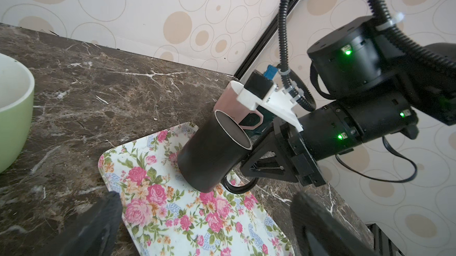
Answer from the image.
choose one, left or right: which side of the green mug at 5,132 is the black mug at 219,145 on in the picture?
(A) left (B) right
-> (B) right
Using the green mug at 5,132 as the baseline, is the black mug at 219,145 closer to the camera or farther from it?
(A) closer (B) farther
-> (B) farther
